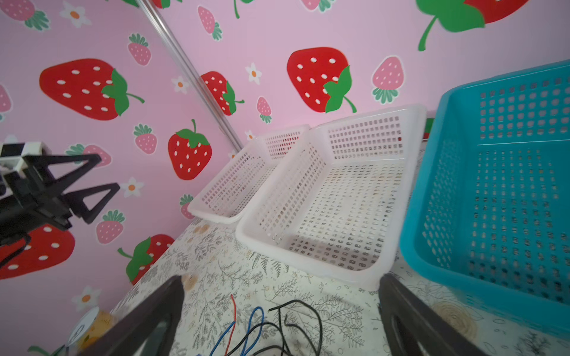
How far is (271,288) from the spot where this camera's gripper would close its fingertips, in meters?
0.307

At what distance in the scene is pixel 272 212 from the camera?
0.417 metres

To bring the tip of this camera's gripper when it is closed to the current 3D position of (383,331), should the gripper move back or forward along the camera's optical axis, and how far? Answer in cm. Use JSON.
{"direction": "forward", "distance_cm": 15.0}

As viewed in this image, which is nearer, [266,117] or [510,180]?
[510,180]

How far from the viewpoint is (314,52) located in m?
0.501

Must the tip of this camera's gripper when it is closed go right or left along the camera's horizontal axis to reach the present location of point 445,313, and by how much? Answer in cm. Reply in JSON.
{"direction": "right", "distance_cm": 18.8}

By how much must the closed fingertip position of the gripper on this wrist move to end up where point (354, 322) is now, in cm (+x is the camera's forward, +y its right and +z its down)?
(17.1, 9.7, 13.4)

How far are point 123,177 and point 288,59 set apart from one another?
2.011 ft

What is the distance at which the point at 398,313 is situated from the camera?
0.262 ft

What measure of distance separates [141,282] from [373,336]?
65.0cm

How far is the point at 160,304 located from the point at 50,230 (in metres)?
0.728

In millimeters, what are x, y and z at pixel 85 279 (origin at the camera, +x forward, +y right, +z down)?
(576, -567, 284)

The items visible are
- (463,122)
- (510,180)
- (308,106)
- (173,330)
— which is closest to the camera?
(173,330)

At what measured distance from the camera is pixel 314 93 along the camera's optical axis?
571mm

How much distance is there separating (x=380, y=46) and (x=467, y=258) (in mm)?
391

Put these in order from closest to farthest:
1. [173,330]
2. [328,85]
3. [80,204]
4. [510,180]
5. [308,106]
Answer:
[173,330]
[510,180]
[80,204]
[328,85]
[308,106]

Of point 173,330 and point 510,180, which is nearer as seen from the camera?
point 173,330

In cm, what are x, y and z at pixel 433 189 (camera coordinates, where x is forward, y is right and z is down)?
(24.8, 19.0, 1.8)

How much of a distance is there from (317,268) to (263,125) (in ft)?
2.034

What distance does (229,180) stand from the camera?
0.654m

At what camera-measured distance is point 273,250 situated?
283 mm

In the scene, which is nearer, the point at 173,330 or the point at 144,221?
the point at 173,330

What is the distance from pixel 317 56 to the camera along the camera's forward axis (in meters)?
0.503

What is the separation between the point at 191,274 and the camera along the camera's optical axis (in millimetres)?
508

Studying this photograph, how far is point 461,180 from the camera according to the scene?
1.040 ft

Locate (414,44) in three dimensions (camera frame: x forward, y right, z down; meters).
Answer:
(0.387, 0.259, -0.237)

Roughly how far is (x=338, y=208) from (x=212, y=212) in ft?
1.235
